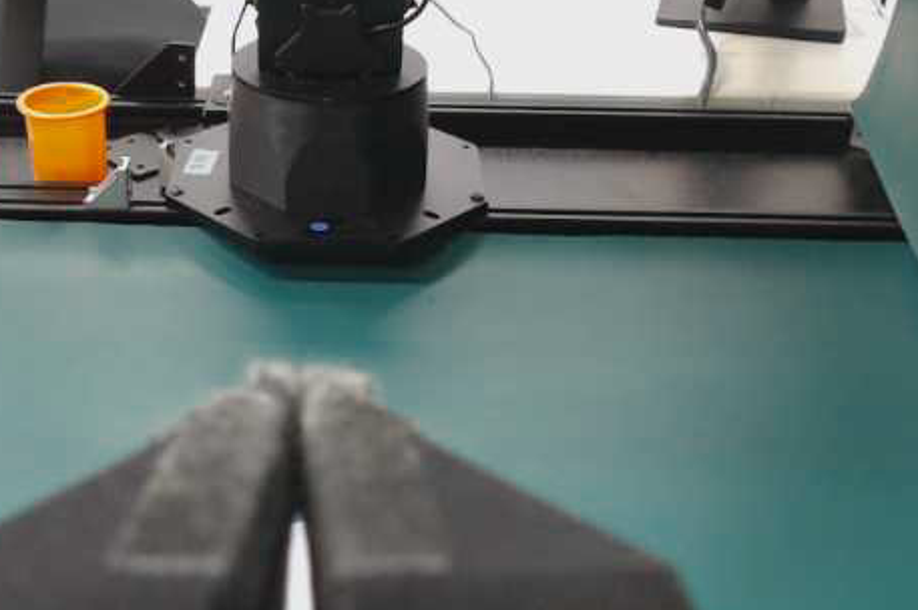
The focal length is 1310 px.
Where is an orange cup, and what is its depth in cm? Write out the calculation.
Location: (65, 129)
Endpoints: (27, 135), (107, 135)
Apparent size = 107 - 27 = 80 px
Actual size ~ 5.3 cm
Distance from the camera = focal length * actual size / apparent size = 1310 * 5.3 / 80 = 86.8 cm
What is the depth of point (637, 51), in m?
1.209
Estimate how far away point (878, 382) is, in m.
0.695
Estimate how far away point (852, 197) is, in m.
0.887
